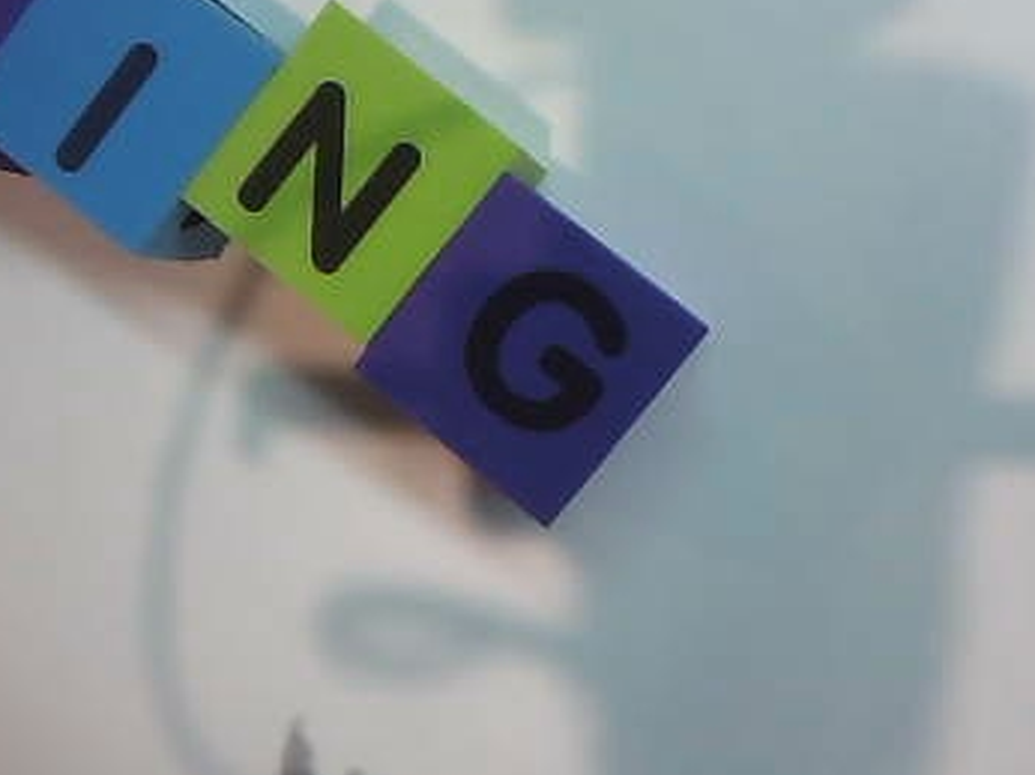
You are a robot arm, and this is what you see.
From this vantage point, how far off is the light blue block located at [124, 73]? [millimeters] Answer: ~277 mm
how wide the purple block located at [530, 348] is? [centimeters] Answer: ~4.8 cm
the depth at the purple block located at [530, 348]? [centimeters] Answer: ~26.2 cm
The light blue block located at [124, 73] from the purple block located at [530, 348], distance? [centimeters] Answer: ~10.0 cm
